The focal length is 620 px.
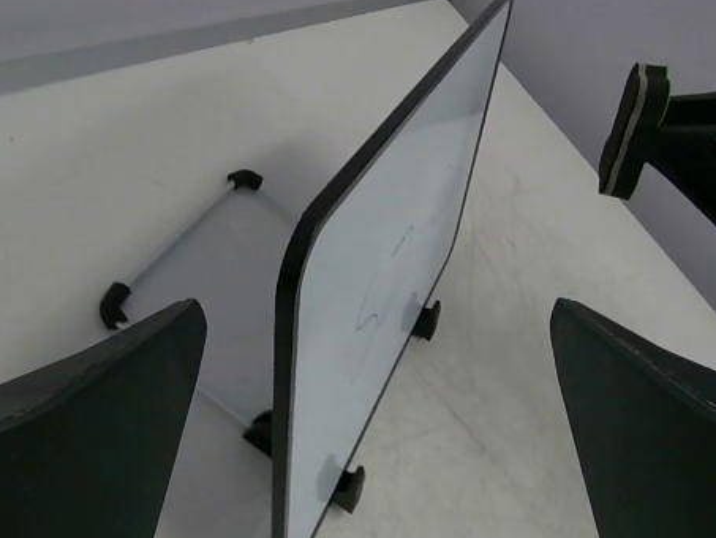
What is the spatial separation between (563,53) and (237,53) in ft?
1.670

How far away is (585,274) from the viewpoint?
0.658m

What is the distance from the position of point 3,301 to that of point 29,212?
56 mm

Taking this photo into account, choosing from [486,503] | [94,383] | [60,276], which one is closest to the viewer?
[94,383]

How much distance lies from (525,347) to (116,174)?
35.1cm

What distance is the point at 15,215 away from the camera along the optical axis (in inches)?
13.22

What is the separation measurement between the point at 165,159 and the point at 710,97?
1.097 ft

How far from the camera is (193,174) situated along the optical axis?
0.419 meters

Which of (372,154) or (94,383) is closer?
(94,383)

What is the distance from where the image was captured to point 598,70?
815mm

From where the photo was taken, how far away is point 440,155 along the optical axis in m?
0.314

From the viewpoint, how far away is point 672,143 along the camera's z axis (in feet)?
1.023

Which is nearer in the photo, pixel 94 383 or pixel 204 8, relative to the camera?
pixel 94 383

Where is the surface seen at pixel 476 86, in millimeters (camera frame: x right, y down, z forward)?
(68, -105, 350)

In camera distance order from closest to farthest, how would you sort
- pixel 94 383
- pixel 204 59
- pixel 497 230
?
pixel 94 383
pixel 204 59
pixel 497 230

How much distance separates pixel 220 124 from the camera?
0.459 meters

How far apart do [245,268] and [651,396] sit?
0.334 meters

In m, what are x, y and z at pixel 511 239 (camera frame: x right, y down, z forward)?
(0.152, -0.029, 0.608)

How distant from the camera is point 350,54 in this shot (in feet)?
2.004

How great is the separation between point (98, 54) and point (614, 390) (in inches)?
16.85

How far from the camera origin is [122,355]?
10.8 cm

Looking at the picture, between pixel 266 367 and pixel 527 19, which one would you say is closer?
pixel 266 367

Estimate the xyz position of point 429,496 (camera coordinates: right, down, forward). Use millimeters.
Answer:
(45, 143, 394)
